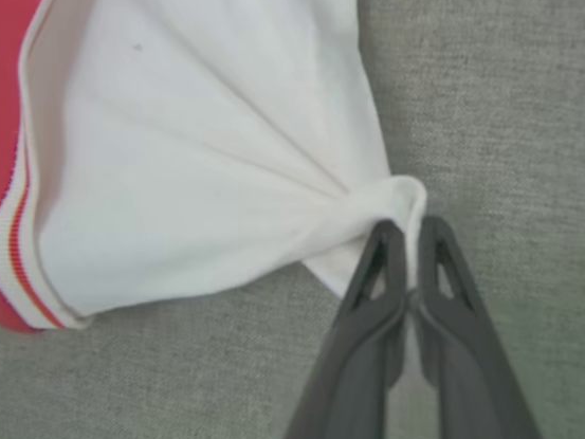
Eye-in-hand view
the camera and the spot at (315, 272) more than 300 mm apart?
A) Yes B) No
B) No
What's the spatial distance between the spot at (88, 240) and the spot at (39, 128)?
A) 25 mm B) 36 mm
B) 36 mm
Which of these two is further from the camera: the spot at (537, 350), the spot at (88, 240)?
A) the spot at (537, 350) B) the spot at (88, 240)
B) the spot at (88, 240)
